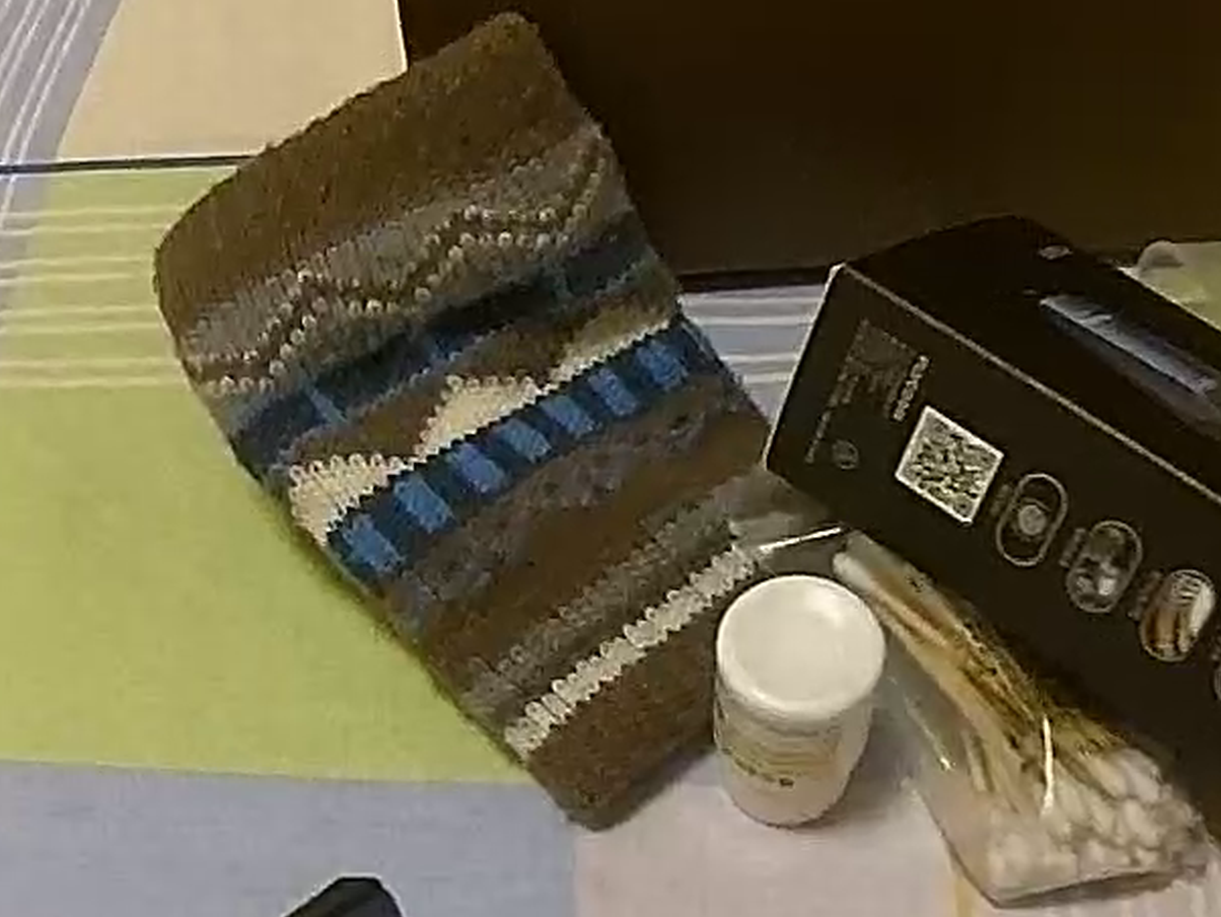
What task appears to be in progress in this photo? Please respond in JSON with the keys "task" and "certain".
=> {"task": "possibly picking up or sorting small household items on a patterned cloth", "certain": false}
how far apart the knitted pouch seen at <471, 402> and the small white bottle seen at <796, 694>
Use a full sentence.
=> The 3D distance between the knitted pouch seen at <471, 402> and the small white bottle seen at <796, 694> comes to 3.5 inches.
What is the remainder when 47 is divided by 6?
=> The remainder is 5, since 6 times 7 is 42 and 47 minus 42 is 5.
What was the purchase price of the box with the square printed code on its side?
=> The photo does not show what the box cost, so I cannot tell.
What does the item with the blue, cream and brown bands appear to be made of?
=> Knitted yarn or wool
